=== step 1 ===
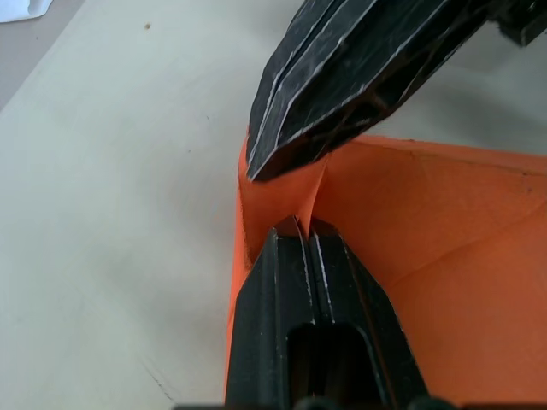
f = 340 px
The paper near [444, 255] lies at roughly 95 mm from the camera.
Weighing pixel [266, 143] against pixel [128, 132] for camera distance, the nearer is pixel [266, 143].
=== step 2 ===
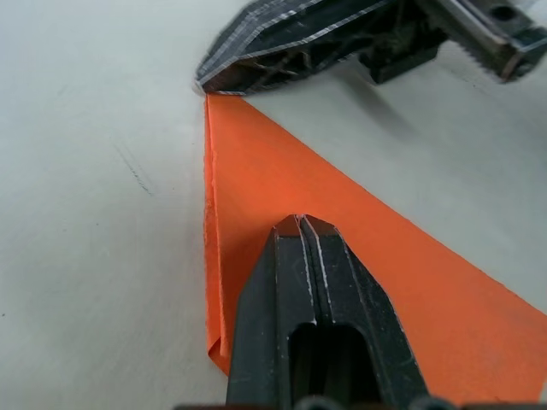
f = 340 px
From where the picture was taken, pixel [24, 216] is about 97 mm away.
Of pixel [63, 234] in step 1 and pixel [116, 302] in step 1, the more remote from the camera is pixel [63, 234] in step 1.
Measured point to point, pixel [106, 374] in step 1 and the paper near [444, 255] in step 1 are 126 mm apart.
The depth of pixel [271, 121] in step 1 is 79 mm.
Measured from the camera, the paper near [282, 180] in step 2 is 109 mm away.
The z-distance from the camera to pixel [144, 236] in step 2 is 99 mm.
